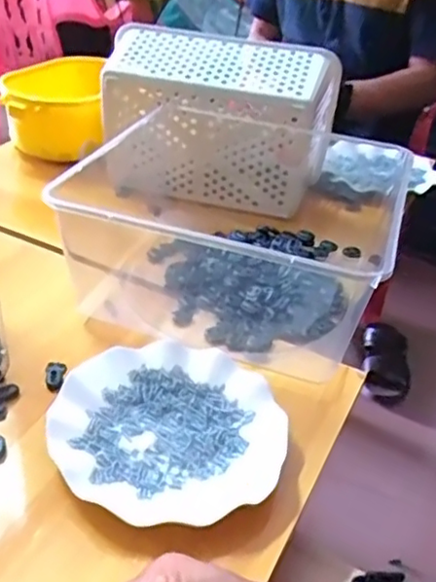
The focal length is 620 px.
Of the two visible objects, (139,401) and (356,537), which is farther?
(356,537)

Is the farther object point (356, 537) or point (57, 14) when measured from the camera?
point (57, 14)

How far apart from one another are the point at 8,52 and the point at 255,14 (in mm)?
839

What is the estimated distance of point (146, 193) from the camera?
86.0 centimetres

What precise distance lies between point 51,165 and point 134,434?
1.796 ft

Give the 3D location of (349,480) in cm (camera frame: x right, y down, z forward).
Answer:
(23.5, 33.9, 112.7)

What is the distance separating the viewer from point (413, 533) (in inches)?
41.91

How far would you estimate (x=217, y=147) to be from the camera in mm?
798

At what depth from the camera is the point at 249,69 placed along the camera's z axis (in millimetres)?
763

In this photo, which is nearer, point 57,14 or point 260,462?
point 260,462

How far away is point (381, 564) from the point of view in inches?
39.36

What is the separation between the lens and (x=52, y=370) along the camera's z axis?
55.1 cm

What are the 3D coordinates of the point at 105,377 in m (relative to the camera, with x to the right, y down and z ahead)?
(-0.097, 0.075, 0.532)

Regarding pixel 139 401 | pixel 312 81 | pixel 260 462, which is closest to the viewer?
pixel 260 462

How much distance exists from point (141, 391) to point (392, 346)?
1.039 metres

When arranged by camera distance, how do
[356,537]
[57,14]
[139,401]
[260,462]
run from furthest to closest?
1. [57,14]
2. [356,537]
3. [139,401]
4. [260,462]

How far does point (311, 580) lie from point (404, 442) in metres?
0.812

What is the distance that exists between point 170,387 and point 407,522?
28.68 inches

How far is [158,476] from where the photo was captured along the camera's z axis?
46.7 cm

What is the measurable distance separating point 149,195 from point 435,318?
0.942 metres

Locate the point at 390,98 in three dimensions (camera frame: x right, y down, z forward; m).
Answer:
(0.372, -0.416, 1.369)

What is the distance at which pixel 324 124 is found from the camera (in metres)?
0.837

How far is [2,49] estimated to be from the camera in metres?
1.893
